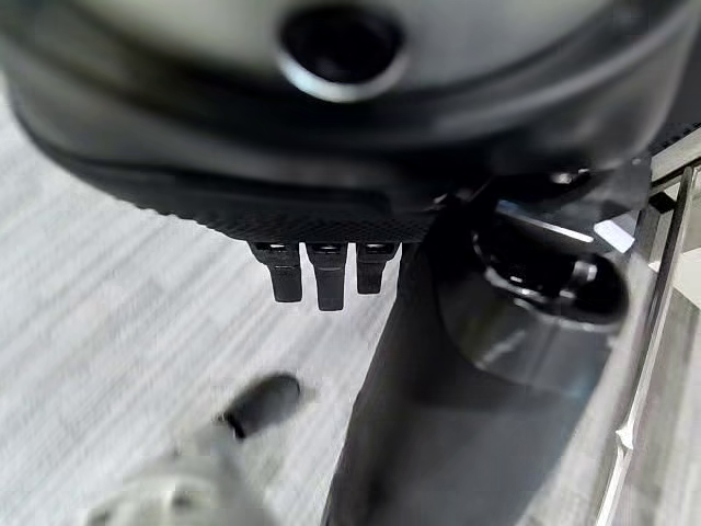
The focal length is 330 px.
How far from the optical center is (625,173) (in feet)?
0.21

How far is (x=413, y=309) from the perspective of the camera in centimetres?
7.3

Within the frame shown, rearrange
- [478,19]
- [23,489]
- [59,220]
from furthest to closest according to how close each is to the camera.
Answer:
[59,220] → [23,489] → [478,19]

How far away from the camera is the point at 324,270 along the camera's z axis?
0.15 meters

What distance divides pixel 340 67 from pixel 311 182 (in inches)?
0.78

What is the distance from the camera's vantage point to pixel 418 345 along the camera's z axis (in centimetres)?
7.0

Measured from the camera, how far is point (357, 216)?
71 mm

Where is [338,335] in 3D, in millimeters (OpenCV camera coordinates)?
(-52, 115, 634)

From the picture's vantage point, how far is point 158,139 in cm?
5.3

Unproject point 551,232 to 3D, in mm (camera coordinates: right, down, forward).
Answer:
(36, -8, 64)

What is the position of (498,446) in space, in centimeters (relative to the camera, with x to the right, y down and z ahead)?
(2.6, 3.3, 6.5)

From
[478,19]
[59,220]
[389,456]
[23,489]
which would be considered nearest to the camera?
[478,19]

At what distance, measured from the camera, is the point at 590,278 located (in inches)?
2.44

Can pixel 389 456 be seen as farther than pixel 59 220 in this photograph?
No

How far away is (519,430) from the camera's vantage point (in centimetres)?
6.3

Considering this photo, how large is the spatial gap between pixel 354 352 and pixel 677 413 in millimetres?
922

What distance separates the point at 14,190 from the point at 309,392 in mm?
610

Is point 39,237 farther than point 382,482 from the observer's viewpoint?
Yes

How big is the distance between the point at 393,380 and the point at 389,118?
5.5 cm

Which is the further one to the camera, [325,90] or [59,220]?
[59,220]

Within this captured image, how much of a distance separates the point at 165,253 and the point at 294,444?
1.319ft

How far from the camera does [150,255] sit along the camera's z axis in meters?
0.59

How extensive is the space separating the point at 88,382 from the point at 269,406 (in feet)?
0.91
